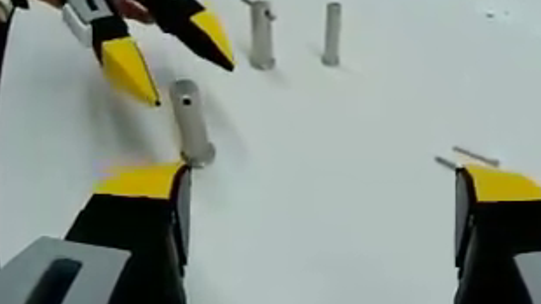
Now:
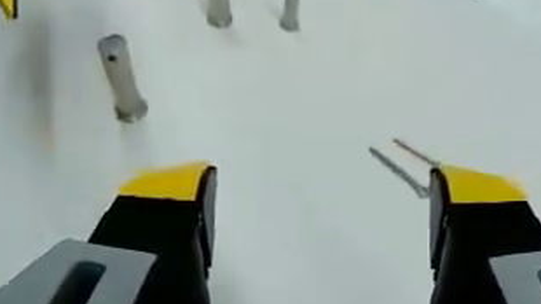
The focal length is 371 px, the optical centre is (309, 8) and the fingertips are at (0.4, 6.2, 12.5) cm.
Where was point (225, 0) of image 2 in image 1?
[269, 43]
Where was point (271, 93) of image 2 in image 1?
[331, 123]
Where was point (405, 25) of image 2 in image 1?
[434, 49]
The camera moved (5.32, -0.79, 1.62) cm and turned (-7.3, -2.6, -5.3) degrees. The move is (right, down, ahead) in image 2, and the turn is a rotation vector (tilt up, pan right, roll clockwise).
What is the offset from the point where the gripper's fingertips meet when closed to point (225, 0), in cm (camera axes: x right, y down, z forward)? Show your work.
Same point in image 1: (269, 43)
Lens distortion: small
Corrected for the turn = (269, 43) rotated by (7.3, 2.6, 5.3) degrees = (285, -7)
Parallax in x = 285 - 225 = 60 px
Pixels from centre = 285 - 309 = -24 px
Depth = (focal length * move right - pixels from centre * move ahead) / parallax = (371 * 5.32 - (-24) * 1.62) / 60 = (1973.72 - (-38.88)) / 60 = 2012.6 / 60 = 33.5 cm
Right of the camera = (x - centre x) * depth / focal length = (225 - 309) * 33.5 / 371 = -7.6 cm
Down from the camera = (y - centre y) * depth / focal length = (0 - 8) * 33.5 / 371 = -0.7 cm
From the fingertips = (right, down, depth) - fingertips = (-7.6, -0.7, 33.5) - (0.4, 6.2, 12.5) = (-8.0, -6.9, 21.0) cm
Between the fingers? no
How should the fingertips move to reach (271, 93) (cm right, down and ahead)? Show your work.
Same point in image 1: (331, 123)
Lens distortion: small
Corrected for the turn = (331, 123) rotated by (7.3, 2.6, 5.3) degrees = (339, 75)
Parallax in x = 339 - 271 = 68 px
Pixels from centre = 339 - 309 = 30 px
Depth = (focal length * move right - pixels from centre * move ahead) / parallax = (371 * 5.32 - 30 * 1.62) / 68 = (1973.72 - 48.6) / 68 = 1925.12 / 68 = 28.3 cm
Right of the camera = (x - centre x) * depth / focal length = (271 - 309) * 28.3 / 371 = -2.9 cm
Down from the camera = (y - centre y) * depth / focal length = (93 - 8) * 28.3 / 371 = 6.5 cm
From the fingertips = (right, down, depth) - fingertips = (-2.9, 6.5, 28.3) - (0.4, 6.2, 12.5) = (-3.3, 0.3, 15.8) cm
Between the fingers? no
